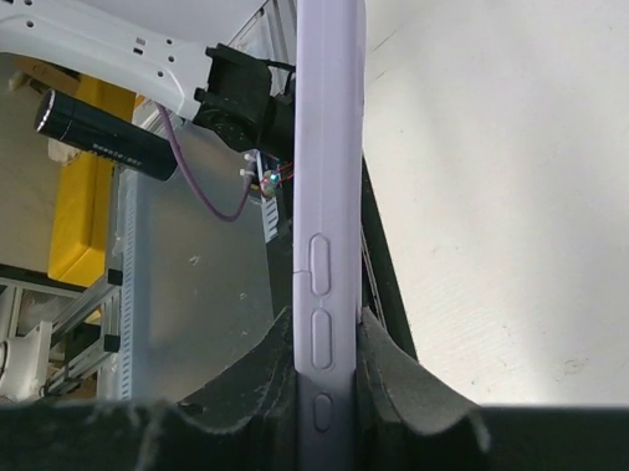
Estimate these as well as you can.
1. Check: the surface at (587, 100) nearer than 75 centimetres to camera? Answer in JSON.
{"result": true}
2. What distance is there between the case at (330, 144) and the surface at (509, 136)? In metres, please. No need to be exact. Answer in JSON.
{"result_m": 0.34}
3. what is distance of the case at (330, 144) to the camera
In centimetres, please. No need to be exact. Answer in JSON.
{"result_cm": 10}
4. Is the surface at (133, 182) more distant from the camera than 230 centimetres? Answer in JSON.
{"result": false}
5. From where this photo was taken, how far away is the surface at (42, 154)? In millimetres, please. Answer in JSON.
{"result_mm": 2467}
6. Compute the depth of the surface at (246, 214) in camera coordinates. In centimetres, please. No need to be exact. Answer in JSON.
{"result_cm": 63}
